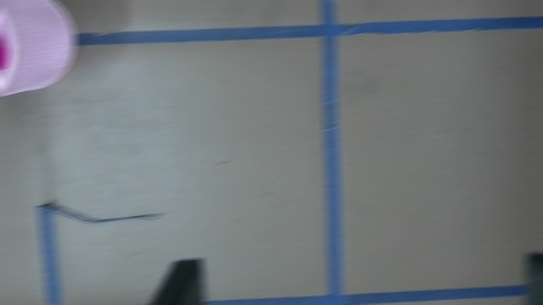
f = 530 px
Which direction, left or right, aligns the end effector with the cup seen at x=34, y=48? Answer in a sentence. From the hand's current position, the cup seen at x=34, y=48 is to the left.
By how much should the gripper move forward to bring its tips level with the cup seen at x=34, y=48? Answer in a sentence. Only counting the approach direction, the cup seen at x=34, y=48 is forward of the fingertip plane by 21.4 centimeters.
